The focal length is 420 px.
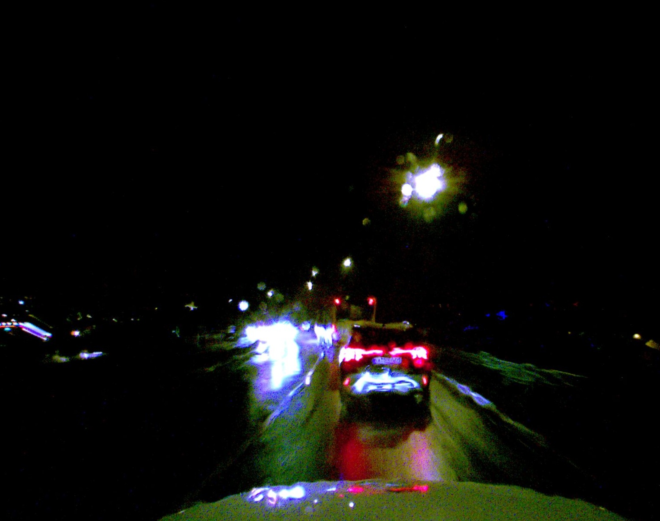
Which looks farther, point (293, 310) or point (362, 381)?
point (293, 310)

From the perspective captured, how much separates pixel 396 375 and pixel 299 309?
70557 millimetres

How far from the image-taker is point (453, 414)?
645 centimetres

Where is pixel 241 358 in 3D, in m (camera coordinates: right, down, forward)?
(-4.15, 4.54, 19.92)

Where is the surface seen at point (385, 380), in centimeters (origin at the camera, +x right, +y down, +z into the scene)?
(91, 196, 674)

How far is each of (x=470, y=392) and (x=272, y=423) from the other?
419 centimetres

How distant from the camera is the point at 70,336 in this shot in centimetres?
1355

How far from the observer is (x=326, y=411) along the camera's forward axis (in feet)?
23.1

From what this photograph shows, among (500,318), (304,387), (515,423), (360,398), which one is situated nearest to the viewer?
(515,423)

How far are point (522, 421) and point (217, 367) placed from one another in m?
12.1

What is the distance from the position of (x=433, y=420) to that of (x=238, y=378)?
285 inches

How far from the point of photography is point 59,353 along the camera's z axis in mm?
13077

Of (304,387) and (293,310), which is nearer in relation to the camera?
(304,387)

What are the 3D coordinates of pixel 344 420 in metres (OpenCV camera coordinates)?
(0.23, 2.66, 6.82)

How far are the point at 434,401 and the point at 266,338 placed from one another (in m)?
54.5

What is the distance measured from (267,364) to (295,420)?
1029 cm

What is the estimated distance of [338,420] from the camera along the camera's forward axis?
22.4 ft

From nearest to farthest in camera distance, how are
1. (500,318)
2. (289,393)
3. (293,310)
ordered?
(289,393), (500,318), (293,310)

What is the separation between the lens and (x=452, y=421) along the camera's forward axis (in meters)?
6.06

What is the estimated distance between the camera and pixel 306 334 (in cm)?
6064

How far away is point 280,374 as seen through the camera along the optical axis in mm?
13044

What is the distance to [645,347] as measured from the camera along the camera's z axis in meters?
7.78

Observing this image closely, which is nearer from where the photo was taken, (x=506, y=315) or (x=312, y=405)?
(x=312, y=405)
